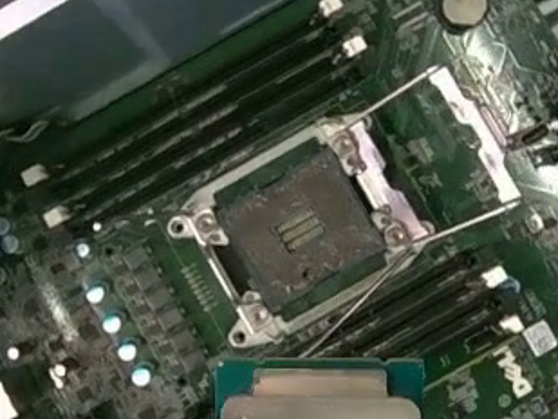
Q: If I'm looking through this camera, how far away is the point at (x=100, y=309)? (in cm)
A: 32.2 centimeters
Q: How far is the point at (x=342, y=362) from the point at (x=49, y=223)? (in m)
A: 0.182 meters
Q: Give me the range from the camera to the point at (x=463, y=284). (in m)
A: 0.315 meters
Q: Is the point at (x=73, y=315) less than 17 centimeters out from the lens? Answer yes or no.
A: no
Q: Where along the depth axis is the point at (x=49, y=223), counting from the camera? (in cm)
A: 30.5 centimeters
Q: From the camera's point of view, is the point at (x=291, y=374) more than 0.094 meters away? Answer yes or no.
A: yes
